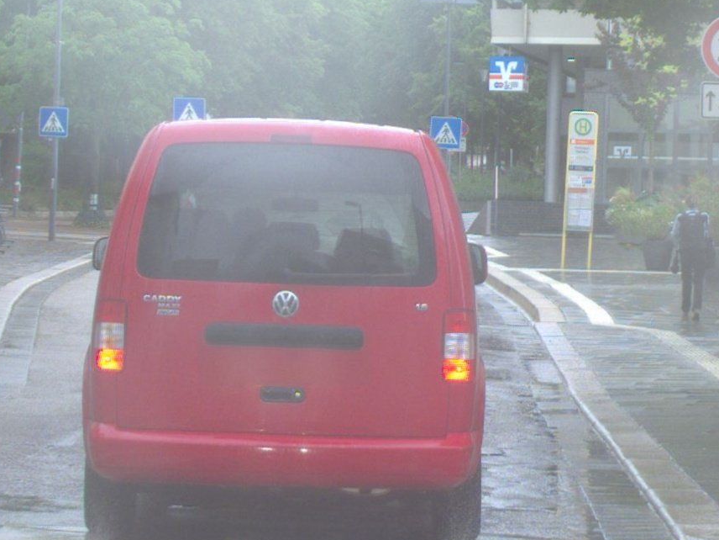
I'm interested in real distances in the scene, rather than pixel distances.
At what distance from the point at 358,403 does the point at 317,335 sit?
0.32m

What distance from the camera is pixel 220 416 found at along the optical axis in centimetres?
1162

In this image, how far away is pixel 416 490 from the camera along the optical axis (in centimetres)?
1160

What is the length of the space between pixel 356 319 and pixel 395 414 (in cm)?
41

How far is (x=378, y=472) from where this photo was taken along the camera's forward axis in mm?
11553

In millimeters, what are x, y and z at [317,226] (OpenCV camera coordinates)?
(-170, -173, 11703)

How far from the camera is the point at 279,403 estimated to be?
1161 centimetres

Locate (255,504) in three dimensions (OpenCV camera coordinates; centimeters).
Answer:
(-42, 94, 1169)

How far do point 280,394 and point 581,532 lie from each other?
2.39 m

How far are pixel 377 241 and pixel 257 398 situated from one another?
790 mm

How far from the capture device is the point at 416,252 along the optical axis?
1159 cm

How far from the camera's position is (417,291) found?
1165 centimetres

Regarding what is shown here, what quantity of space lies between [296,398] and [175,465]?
0.56 meters

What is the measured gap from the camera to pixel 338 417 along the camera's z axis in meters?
11.6

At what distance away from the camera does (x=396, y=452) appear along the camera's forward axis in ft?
38.1

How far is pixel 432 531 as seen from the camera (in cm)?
1193

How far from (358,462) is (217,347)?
2.40 feet

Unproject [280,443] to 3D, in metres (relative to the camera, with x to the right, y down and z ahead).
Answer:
(-0.32, 0.69, 11.64)
